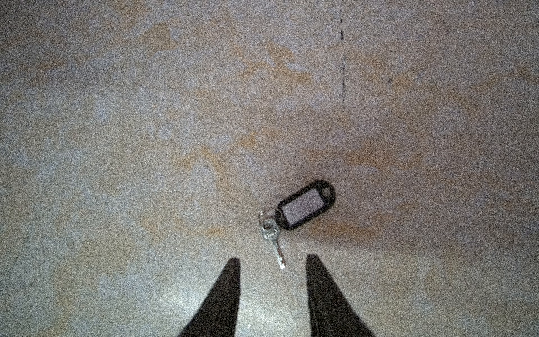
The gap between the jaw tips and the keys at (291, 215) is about 5 cm.
